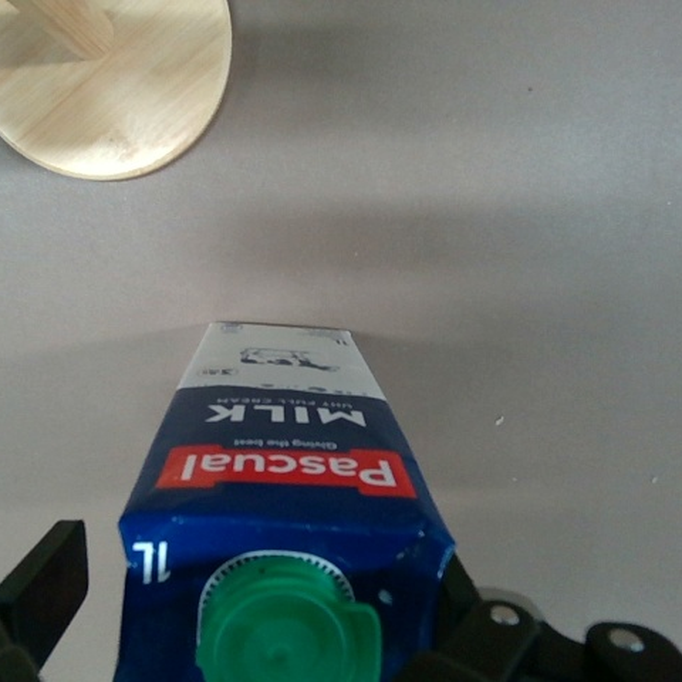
distance from camera to the milk?
11.0cm

In the tool frame, what's the up-or-down component of the offset to the milk from the tool axis?
3.0cm up

teleop check: sideways distance from claw to the milk?
1.0cm right

